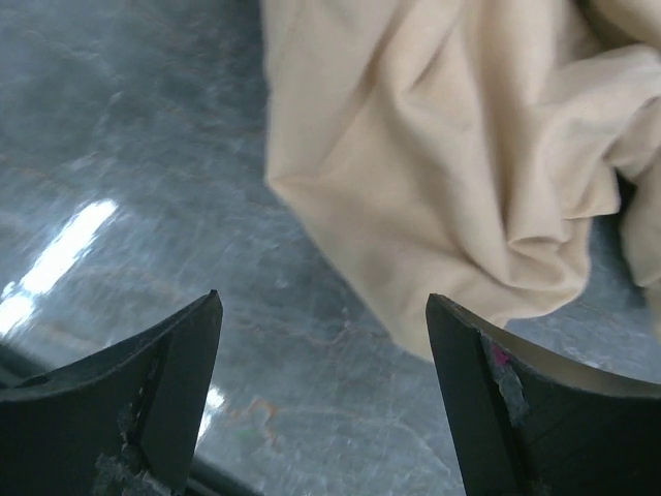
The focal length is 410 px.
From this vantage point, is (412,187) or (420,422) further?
(420,422)

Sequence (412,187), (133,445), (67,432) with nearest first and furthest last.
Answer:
(67,432), (133,445), (412,187)

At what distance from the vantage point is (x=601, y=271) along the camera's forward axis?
10.54 inches

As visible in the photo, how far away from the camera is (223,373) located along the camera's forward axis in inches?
8.25

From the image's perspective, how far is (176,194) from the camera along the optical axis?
0.20 metres

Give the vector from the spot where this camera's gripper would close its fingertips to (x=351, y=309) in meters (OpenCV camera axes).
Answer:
(0.015, 0.013, 0.076)

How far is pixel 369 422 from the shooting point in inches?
9.09

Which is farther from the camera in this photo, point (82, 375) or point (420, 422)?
point (420, 422)

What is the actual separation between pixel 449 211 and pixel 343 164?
48 mm

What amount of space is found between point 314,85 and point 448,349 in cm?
9.7

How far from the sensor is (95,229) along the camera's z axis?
0.628ft

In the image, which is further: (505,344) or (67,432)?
(505,344)

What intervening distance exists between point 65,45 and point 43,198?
7.2cm

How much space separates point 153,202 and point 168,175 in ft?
0.05

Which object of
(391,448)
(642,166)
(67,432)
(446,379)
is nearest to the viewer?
(67,432)

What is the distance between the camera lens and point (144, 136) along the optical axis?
195 millimetres

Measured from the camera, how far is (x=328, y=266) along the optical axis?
22.1cm

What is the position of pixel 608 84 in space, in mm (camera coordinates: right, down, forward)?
(100, -59, 143)

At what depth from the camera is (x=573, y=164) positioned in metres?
0.17

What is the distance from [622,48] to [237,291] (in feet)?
0.66

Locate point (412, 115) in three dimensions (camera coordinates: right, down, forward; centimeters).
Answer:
(2.8, -4.5, 13.6)

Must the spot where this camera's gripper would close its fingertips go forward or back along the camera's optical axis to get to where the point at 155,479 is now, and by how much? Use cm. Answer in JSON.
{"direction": "back", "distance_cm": 5.7}

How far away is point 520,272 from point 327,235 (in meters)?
0.09

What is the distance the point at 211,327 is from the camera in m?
0.14

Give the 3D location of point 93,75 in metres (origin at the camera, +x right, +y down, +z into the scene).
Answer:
(-0.111, -0.082, 0.188)

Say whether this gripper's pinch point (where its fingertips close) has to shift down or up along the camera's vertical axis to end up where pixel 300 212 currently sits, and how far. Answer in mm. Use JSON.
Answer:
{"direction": "up", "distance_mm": 36}

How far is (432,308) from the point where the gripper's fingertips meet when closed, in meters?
0.04
